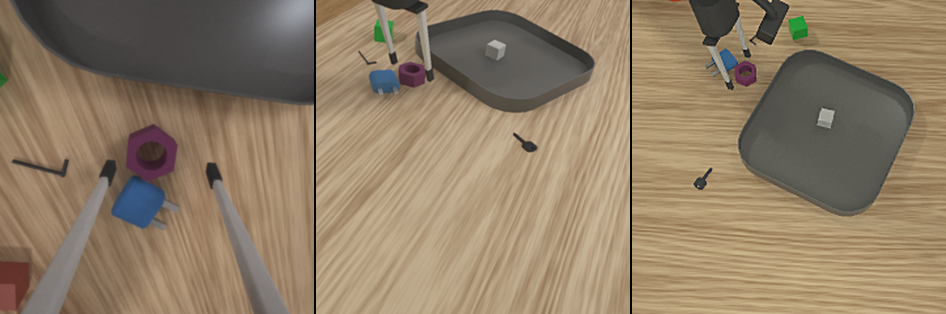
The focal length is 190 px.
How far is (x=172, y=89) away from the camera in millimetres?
153

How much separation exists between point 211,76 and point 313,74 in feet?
0.289

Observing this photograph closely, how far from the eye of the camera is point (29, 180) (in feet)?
0.562

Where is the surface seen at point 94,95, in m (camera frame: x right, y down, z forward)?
(-0.049, -0.049, 0.150)

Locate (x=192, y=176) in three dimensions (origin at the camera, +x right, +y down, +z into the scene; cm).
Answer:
(3.4, 1.8, 18.2)

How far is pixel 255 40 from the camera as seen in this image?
14.1cm

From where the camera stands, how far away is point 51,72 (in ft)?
0.467

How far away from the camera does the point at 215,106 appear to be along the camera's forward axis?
0.525ft

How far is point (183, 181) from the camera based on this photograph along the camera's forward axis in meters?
0.183

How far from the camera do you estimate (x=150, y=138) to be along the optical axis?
5.70 inches

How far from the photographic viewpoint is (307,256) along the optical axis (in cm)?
23.1

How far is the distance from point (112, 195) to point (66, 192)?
4.2 centimetres

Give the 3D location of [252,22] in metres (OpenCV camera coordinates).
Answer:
(0.072, -0.102, 0.137)

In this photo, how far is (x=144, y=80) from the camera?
0.413 feet

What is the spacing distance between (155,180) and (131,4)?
5.48 inches
